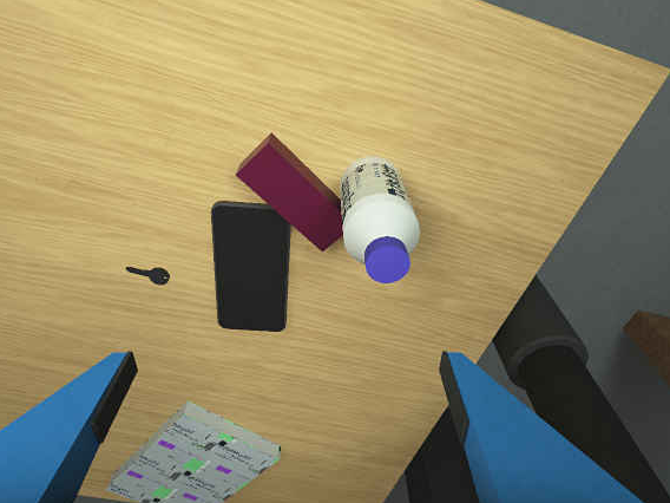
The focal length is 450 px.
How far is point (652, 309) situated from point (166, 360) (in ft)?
5.519

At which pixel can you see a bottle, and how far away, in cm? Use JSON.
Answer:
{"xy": [378, 219], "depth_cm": 31.3}

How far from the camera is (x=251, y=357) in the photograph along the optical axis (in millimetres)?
523

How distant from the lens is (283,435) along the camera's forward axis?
0.603 meters

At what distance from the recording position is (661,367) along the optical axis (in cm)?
144.1

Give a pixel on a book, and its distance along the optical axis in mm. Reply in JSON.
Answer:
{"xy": [194, 464], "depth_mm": 601}

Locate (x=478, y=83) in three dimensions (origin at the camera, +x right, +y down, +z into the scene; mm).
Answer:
(115, -136, 363)

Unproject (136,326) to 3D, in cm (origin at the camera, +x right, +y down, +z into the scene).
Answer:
(-22.2, 8.3, 49.4)

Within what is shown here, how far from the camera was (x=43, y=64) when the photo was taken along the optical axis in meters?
0.347

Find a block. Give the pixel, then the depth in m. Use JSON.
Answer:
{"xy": [293, 191], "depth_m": 0.382}

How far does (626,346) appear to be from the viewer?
1.673 m

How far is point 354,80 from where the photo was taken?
36.0cm

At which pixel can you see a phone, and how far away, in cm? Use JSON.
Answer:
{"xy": [250, 266], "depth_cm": 44.4}

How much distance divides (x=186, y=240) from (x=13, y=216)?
0.530 feet

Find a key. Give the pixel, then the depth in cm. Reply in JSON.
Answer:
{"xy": [152, 274], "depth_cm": 45.3}

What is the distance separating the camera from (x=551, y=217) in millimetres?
432

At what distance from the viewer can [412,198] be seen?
0.418 m

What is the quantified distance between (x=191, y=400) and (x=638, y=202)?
1385 millimetres

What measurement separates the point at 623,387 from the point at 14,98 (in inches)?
83.33
